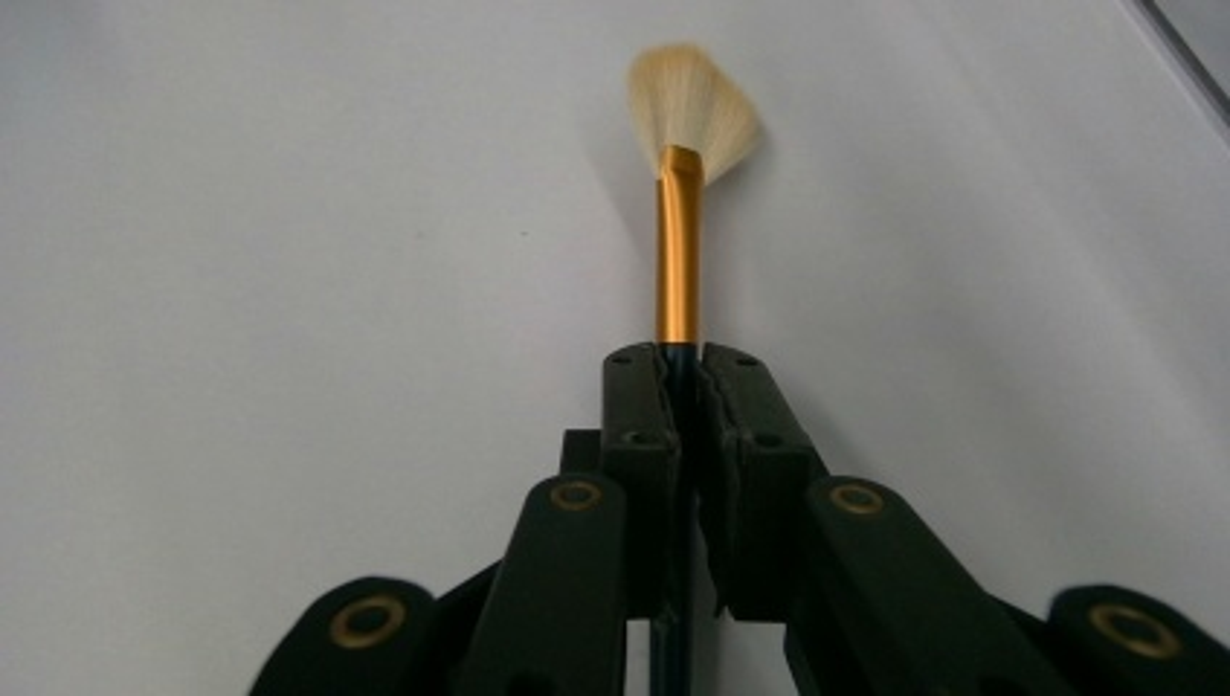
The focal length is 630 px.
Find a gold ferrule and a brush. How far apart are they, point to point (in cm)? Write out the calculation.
Gold ferrule: at (680, 169), depth ≈ 9.2 cm
Brush: at (694, 111), depth ≈ 9.6 cm
Offset in the image plane ≈ 1.0 cm
Depth offset = 9.6 - 9.2 = 0.4 cm
Distance = √(offset in the image plane² + depth offset²) = √(1.0² + 0.4²) = 1.1 cm
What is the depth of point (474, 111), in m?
0.136
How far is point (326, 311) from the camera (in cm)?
12.8
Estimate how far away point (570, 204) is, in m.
0.128
